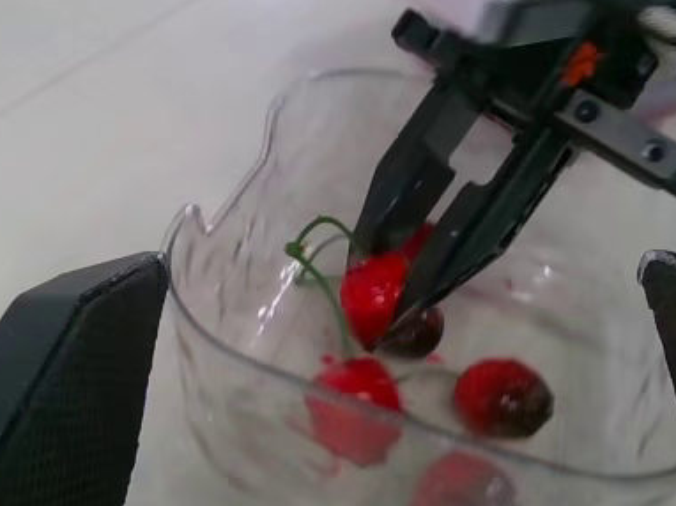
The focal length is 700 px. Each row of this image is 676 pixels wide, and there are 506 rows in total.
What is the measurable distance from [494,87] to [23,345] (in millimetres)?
160

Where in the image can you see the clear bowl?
[216, 310]

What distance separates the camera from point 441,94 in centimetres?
21.4

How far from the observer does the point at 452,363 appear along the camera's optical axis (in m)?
0.251

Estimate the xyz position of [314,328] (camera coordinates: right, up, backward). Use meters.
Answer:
(-0.009, -0.027, -0.254)

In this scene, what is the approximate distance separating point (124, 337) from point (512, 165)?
13.9 centimetres

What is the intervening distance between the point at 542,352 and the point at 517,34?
155mm

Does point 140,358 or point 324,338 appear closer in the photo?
point 140,358

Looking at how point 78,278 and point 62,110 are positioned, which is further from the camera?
point 62,110

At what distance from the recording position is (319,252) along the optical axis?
281mm

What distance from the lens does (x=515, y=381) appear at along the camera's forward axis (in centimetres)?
22.6

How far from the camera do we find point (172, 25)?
1.391 ft

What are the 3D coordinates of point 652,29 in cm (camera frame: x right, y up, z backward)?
(6.5, 4.6, -14.0)

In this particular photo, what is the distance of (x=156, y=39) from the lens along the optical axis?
0.408 meters

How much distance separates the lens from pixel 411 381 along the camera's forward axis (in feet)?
0.790

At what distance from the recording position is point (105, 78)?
1.214ft

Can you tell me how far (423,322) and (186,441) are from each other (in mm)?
86

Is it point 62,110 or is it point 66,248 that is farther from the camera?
point 62,110
